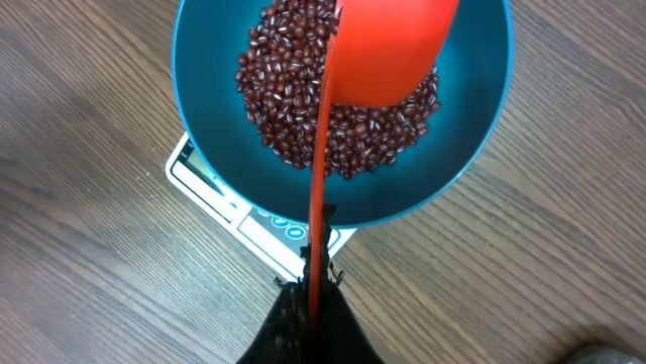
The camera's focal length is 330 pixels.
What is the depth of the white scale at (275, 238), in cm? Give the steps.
Real size ≈ 13.2 cm
Edges: (172, 154), (299, 255)
Size in pixels = sqrt((299 - 172)^2 + (255 - 154)^2) = 162 px
Distance from the camera = focal length * real size / size in pixels = 330 * 13.2 / 162 = 26.9 cm
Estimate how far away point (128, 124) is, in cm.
28.6
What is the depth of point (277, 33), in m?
0.204
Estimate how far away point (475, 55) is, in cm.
16.9
